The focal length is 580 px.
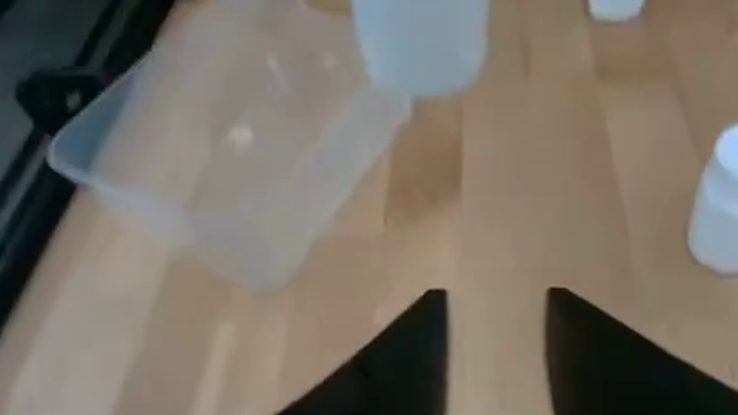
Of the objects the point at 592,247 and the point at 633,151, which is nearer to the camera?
the point at 592,247

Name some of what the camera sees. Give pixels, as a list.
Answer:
- shallow clear plastic basket (215, 163)

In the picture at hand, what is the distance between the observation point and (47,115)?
51.5cm

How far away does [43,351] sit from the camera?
1.194 ft

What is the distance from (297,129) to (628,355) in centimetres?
36.8

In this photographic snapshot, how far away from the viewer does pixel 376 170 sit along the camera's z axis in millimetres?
379

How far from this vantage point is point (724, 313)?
0.26m

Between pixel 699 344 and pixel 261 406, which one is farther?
pixel 261 406

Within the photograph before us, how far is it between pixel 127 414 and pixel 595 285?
0.26 m

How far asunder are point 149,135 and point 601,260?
0.29 meters

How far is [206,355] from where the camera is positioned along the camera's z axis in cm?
32.9

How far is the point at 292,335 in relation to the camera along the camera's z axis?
0.32 meters

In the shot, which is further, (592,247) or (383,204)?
(383,204)

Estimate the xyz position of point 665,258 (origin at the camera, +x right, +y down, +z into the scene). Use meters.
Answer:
(0.154, 0.026, 0.282)

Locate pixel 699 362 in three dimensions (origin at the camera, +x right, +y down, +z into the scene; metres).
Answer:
(0.152, 0.071, 0.247)

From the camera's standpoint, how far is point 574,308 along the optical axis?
9.2cm

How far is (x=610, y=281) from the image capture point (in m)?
0.28

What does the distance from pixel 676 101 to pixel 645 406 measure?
13.33 inches
